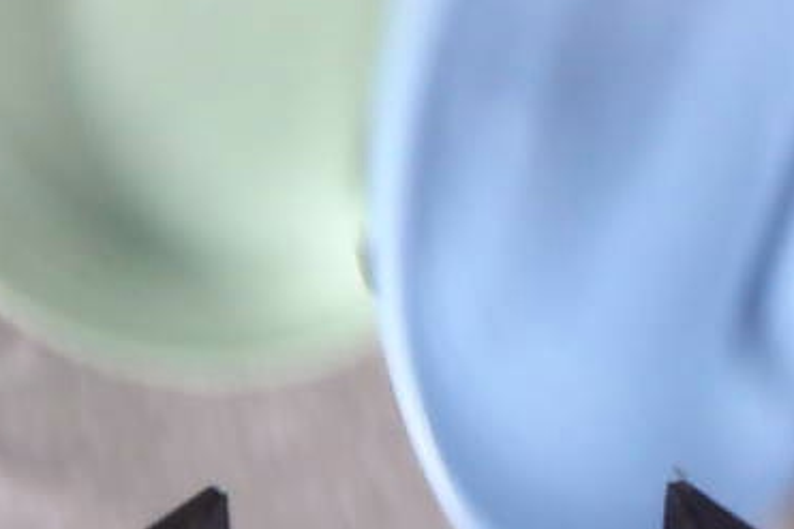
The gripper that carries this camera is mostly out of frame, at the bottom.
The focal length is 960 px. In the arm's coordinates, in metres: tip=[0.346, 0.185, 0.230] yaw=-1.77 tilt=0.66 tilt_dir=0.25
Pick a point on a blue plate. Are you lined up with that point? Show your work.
Blue plate: pixel (673, 48)
Spot straight below the gripper: (594, 508)
Gap right in the picture ≈ 0.023 m
Gap up in the picture ≈ 0.111 m
Picture right, in the arm's axes = (cos(yaw), sin(yaw)) = (cos(-1.77), sin(-1.77)) = (-0.198, -0.980)
Picture up, in the arm's axes = (-sin(yaw), cos(yaw)) = (0.980, -0.198)
Move = gap right × picture right + gap up × picture up = 0.023 × (-0.198, -0.980) + 0.111 × (0.980, -0.198) = (0.104, -0.045) m
New position = tip + move = (0.346, 0.185) + (0.104, -0.045) = (0.450, 0.140) m
Distance to move = √(0.104² + (-0.045)²) = 0.113 m
Lined up (within 0.02 m)? 0.113 ≥ 0.02, so no
